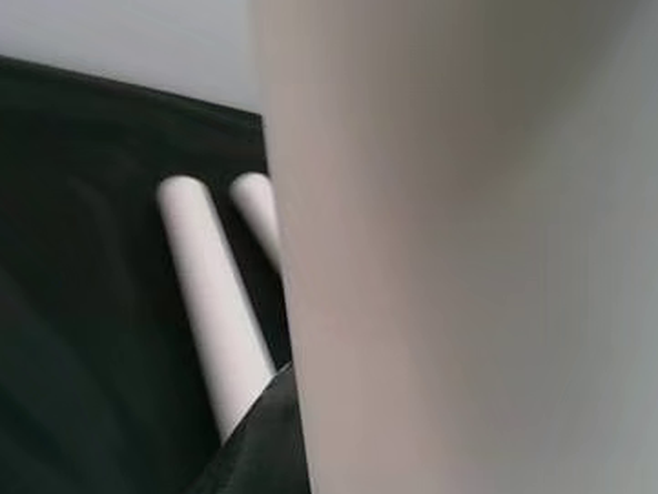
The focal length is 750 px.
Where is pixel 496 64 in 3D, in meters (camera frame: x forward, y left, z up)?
(0.045, -0.010, 0.011)

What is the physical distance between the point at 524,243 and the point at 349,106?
0.049ft

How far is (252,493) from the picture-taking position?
0.06m

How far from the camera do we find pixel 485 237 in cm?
5.0

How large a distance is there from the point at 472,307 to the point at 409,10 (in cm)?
2.0

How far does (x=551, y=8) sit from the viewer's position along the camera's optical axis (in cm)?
4.3

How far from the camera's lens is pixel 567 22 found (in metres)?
0.04

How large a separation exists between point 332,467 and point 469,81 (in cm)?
3.0

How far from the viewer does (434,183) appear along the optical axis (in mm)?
50

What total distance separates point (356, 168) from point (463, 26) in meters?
0.01

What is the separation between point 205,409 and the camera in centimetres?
32.9

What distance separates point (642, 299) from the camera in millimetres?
49

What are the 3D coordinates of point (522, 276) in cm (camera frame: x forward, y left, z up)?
(5.0, -1.3, -0.2)

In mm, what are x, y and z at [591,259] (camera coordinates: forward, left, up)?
(48, -18, -1)

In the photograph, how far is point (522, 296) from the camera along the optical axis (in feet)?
0.17

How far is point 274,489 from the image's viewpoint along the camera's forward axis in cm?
6.3
